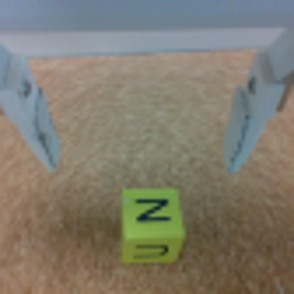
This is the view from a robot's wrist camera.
the yellow block near column 152, row 232 distance from viewpoint: 0.212 metres.
the yellow block near column 152, row 232 real width: 0.033 metres.
